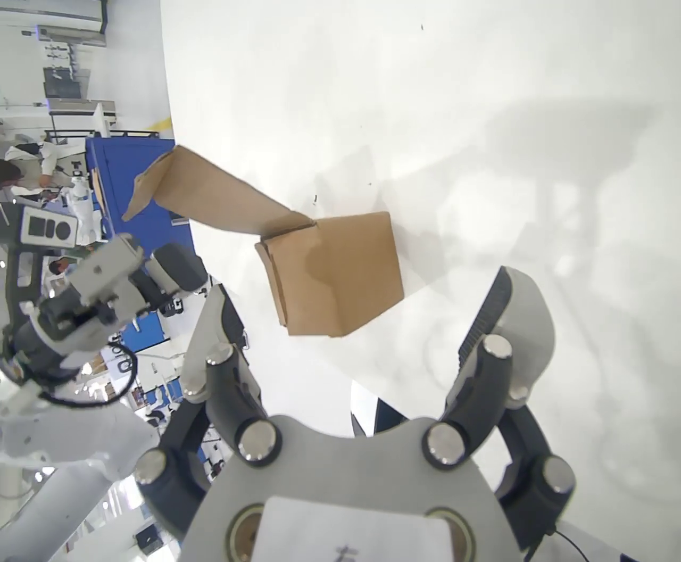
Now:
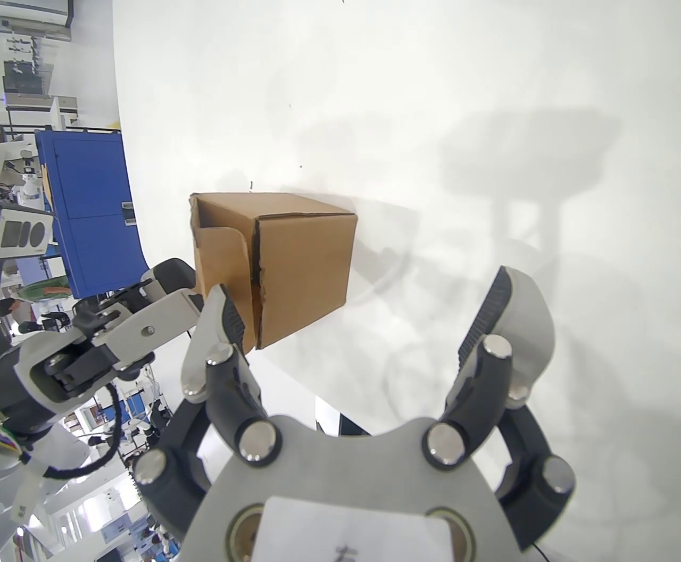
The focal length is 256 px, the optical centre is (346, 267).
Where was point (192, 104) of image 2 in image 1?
[252, 118]
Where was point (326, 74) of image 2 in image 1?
[401, 97]
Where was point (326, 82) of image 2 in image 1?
[400, 105]
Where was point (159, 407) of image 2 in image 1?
hidden
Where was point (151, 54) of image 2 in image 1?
[207, 68]
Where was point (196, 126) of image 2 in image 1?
[257, 140]
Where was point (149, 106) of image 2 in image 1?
[204, 118]
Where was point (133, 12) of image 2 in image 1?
[184, 26]
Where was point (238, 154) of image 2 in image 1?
[302, 168]
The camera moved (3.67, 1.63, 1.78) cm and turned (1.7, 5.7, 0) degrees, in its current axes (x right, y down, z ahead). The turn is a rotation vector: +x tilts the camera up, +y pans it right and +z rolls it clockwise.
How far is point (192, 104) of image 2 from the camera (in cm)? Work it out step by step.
Same point in image 1: (252, 118)
Lens distortion: too large to triangulate
Estimated depth ≈ 30.0 cm
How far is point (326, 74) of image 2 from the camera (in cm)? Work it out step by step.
Same point in image 1: (401, 97)
Lens distortion: small
With the camera's turn undone = (401, 97) rotated by (-1.7, -5.7, 0) degrees = (374, 110)
Shift in x = 374 − 326 = 48 px
Pixels from centre = 374 − 346 = 28 px
Depth = (focal length × move right − pixels from centre × move ahead) / shift = (256 × 3.67 − 28 × 1.78) / 48 = (939.52 − 49.84) / 48 = 889.68 / 48 = 18.5 cm
